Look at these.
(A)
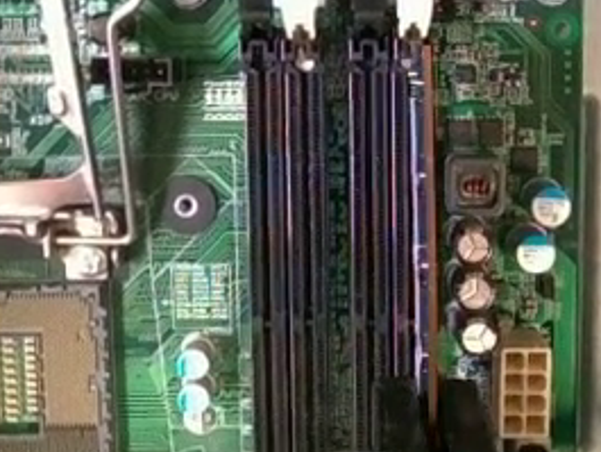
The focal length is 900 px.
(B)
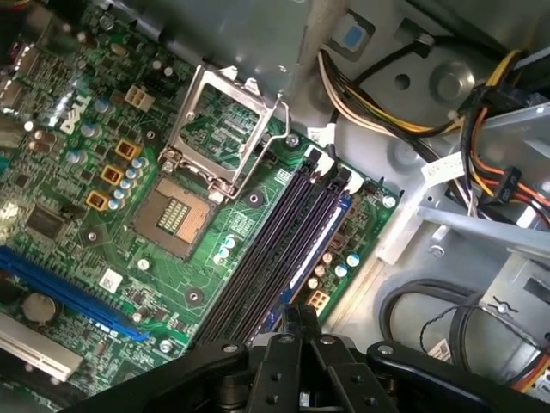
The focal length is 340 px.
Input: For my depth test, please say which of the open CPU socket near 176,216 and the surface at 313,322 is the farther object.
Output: open CPU socket near 176,216
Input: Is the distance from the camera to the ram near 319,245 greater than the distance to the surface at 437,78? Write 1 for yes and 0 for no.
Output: 0
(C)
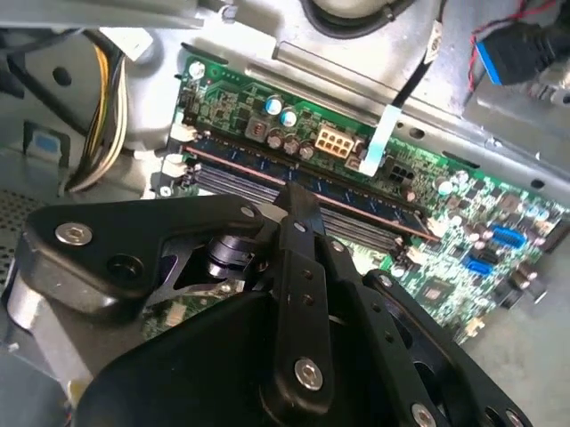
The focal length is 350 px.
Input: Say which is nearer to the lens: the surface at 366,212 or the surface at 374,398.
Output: surface at 374,398
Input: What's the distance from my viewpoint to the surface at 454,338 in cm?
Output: 26.3
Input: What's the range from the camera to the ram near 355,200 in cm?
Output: 18.5
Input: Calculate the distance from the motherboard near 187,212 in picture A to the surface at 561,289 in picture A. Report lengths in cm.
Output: 7.8
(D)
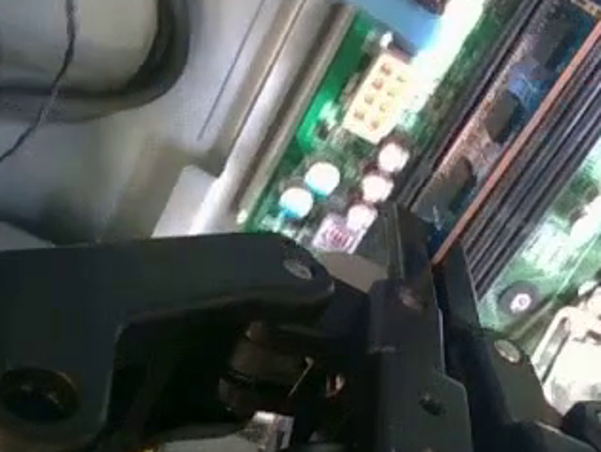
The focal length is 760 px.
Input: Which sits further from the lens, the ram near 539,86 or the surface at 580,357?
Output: surface at 580,357
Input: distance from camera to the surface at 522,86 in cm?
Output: 18.1
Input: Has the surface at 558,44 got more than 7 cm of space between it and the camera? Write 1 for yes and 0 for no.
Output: 1
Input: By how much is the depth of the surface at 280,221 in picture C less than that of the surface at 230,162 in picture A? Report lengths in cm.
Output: 5.9
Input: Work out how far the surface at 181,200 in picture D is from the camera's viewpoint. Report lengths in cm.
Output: 21.4
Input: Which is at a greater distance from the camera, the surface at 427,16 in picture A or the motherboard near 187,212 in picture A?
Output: motherboard near 187,212 in picture A
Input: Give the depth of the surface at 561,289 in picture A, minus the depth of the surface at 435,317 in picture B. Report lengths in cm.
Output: -5.6
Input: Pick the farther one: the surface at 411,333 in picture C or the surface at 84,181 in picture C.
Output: surface at 84,181 in picture C
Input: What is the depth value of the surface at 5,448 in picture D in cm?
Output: 6.5
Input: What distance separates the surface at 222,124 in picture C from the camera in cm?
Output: 19.2
